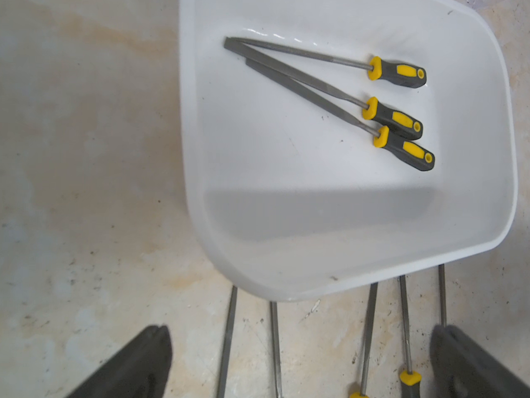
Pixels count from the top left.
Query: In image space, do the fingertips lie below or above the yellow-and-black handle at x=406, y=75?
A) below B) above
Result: A
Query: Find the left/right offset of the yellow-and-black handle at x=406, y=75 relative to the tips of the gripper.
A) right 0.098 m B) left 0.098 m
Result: A
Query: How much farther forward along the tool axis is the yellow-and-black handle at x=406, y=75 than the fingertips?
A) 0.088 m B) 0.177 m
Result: B
